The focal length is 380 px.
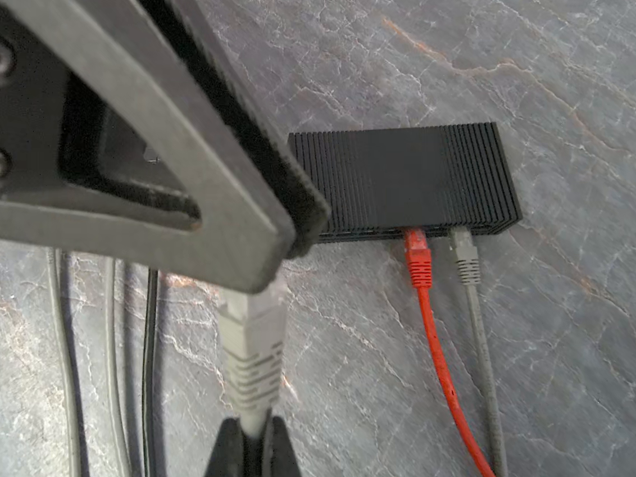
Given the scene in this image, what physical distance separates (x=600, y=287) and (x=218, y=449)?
28.7cm

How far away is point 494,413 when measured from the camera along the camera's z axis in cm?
24.7

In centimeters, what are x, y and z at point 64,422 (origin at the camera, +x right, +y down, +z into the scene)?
(-15.2, 10.4, 20.7)

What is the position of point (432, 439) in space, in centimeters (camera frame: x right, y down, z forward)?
(6.3, 10.9, 24.2)

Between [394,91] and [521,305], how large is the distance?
0.547 ft

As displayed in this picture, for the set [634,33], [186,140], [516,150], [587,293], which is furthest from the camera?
[634,33]

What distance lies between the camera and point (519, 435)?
251 millimetres

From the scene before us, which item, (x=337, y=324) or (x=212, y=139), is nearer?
(x=212, y=139)

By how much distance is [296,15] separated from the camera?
12.49 inches

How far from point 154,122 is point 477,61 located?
1.076 feet

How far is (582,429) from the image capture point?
0.257m

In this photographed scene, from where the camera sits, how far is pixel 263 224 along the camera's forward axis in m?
0.063

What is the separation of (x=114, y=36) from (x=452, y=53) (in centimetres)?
32.3

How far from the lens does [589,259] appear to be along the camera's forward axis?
0.956 feet

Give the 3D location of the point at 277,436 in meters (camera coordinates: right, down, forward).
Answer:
(-0.009, 0.040, 0.084)

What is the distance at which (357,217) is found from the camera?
24.6 cm

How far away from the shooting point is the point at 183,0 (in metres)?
0.078

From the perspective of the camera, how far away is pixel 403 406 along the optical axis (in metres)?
0.244

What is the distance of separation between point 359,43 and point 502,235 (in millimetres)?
175

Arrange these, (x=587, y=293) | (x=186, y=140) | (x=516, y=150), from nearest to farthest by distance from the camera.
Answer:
1. (x=186, y=140)
2. (x=587, y=293)
3. (x=516, y=150)

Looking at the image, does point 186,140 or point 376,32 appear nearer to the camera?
point 186,140

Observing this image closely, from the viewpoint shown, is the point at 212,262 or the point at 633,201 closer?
the point at 212,262

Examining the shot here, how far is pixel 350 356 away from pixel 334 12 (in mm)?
260
